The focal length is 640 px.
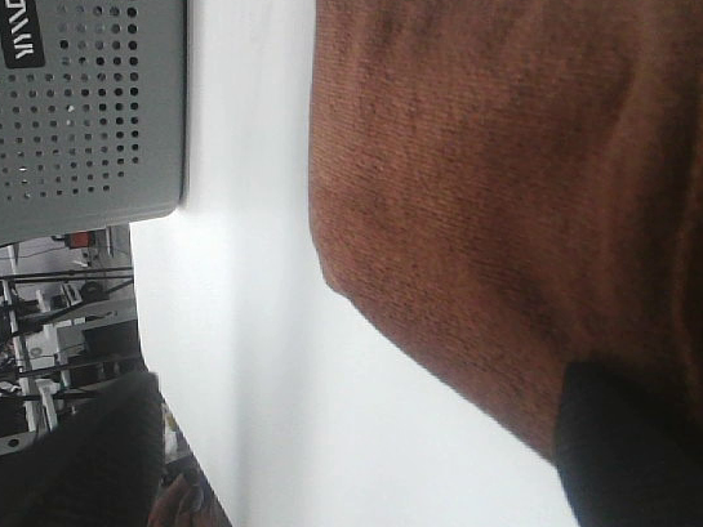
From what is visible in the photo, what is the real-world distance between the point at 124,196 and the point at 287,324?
0.16 m

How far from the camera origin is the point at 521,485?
212 mm

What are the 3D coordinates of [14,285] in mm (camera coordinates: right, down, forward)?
(-1542, 99, 2995)

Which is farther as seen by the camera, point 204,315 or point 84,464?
point 204,315

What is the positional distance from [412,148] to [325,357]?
0.570ft

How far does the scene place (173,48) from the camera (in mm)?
400

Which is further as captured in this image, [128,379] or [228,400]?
[228,400]

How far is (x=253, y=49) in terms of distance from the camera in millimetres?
327

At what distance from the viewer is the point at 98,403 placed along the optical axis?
0.10 metres

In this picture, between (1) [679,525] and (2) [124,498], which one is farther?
(2) [124,498]

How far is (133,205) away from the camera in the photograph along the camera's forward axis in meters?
0.44

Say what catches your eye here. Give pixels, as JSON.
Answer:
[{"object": "towel", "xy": [510, 179]}]

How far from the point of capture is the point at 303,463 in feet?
1.18

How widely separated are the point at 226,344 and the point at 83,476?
35.7 cm

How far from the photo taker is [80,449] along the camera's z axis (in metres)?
0.09

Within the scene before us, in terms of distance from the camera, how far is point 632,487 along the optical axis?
9.4 cm

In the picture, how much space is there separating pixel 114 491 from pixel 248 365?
1.035ft

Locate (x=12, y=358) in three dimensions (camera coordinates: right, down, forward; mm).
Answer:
(-1385, 389, 2679)
